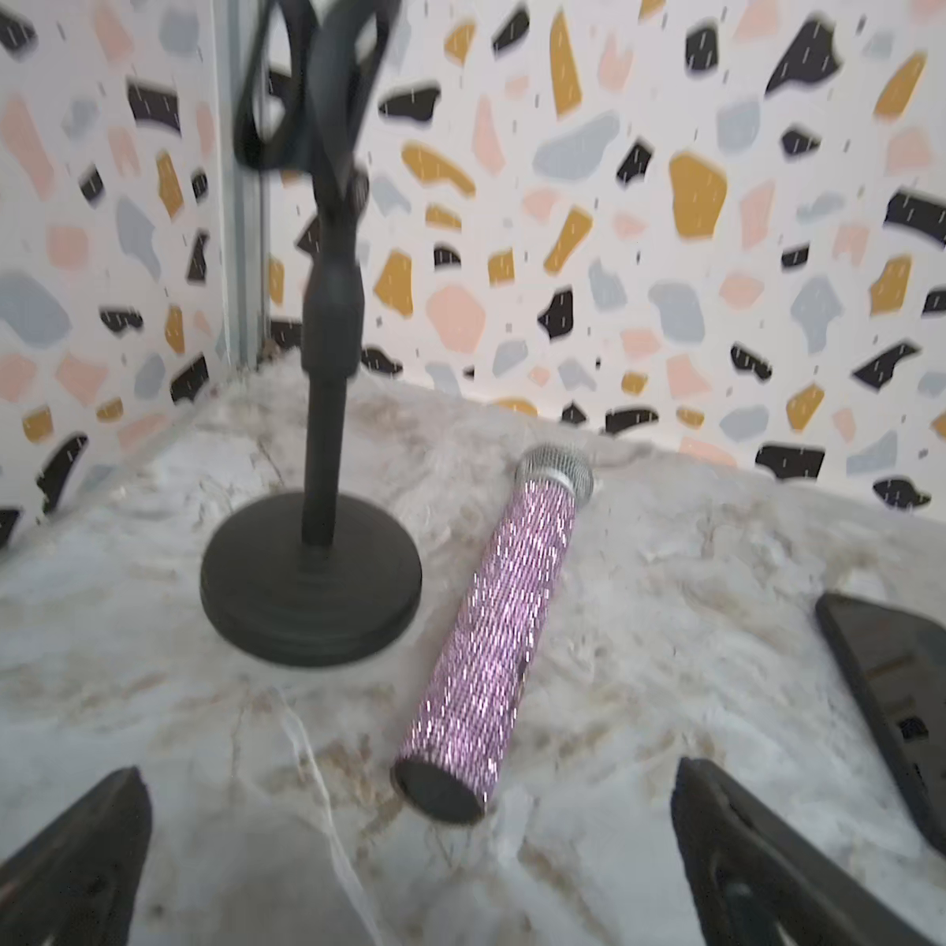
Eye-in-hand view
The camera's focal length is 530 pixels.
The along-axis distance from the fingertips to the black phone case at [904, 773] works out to 3.6 in.
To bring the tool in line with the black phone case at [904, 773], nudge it right.
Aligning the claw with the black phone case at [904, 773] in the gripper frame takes 8.5 in right and 4.6 in down.
